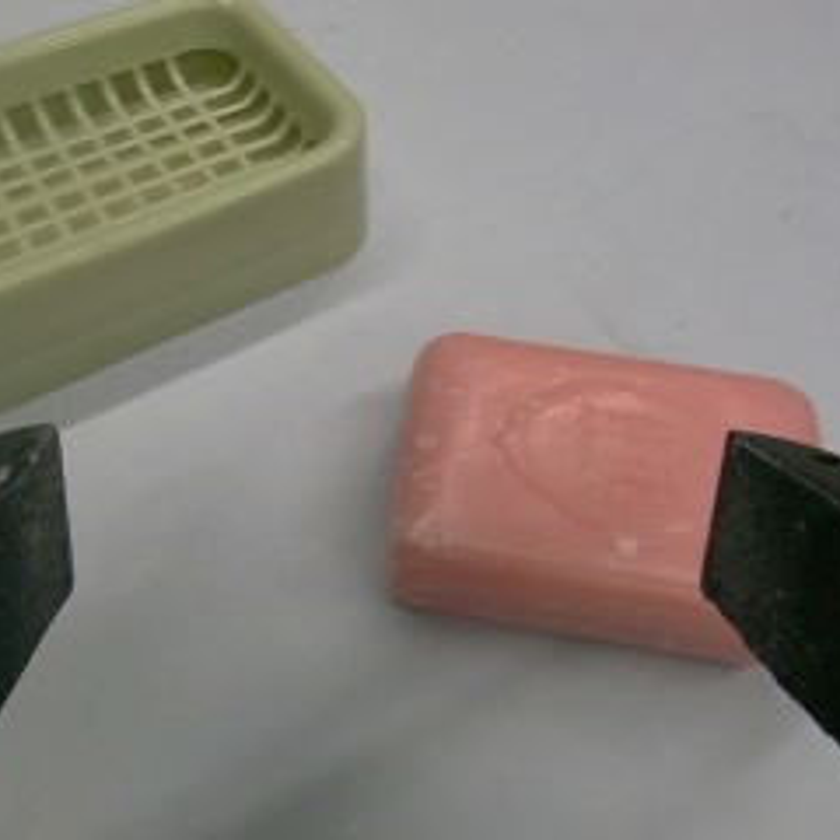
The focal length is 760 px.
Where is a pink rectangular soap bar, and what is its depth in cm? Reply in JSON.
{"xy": [565, 442], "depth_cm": 13.5}
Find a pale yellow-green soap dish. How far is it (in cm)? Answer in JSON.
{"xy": [85, 183], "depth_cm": 19.0}
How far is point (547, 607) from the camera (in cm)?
12.9
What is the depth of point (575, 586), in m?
0.126
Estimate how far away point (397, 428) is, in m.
0.171
